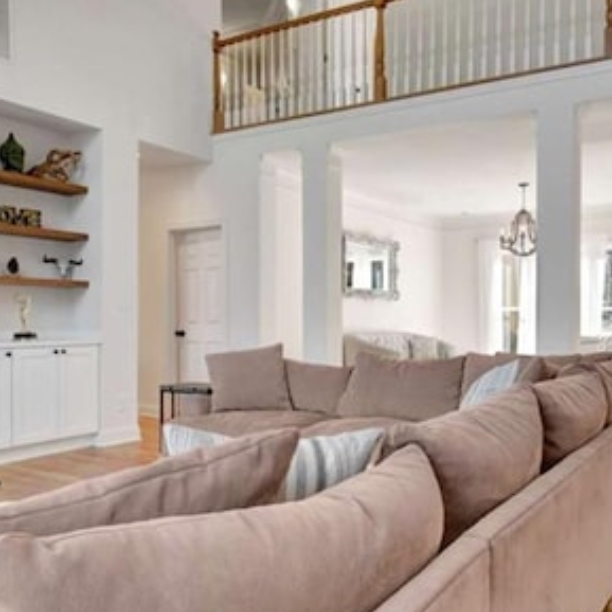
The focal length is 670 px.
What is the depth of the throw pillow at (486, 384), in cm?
316.2
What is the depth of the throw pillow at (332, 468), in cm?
136.6
